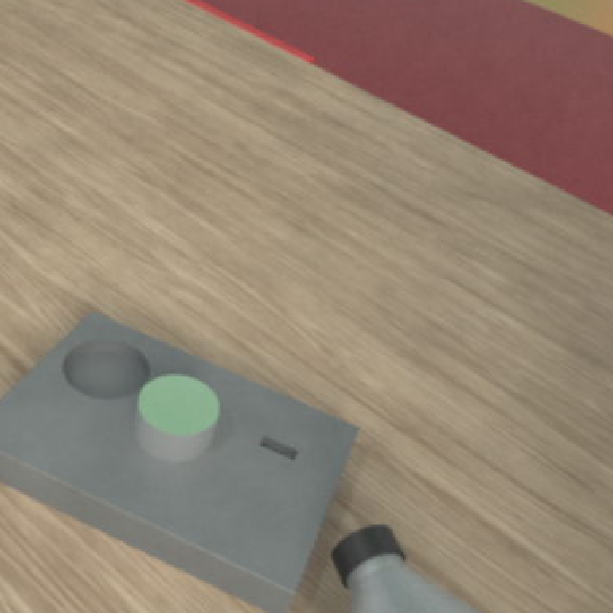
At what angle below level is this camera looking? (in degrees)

37°

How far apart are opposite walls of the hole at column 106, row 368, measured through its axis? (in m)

0.045 m

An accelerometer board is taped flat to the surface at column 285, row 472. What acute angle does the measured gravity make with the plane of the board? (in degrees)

90°

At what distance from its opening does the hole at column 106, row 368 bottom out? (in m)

0.009 m

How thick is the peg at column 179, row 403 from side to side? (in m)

0.039 m

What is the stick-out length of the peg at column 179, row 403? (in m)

0.019 m

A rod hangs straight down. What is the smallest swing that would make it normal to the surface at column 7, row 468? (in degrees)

90°

